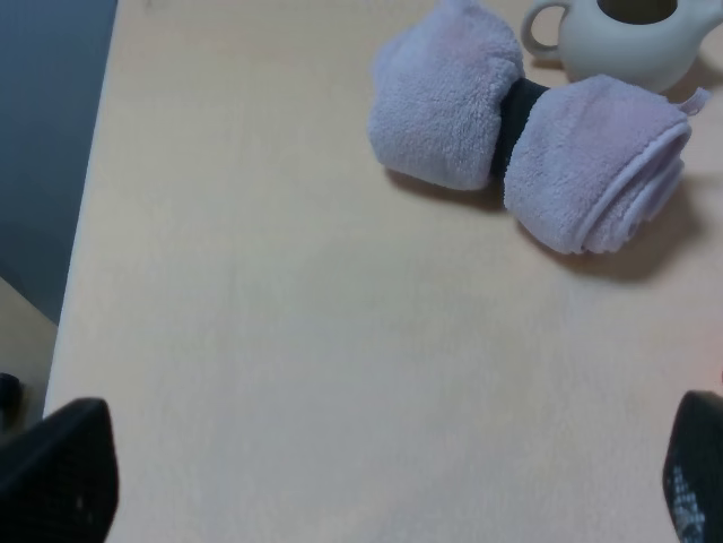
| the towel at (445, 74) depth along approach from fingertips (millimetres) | 293 |
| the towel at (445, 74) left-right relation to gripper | right |
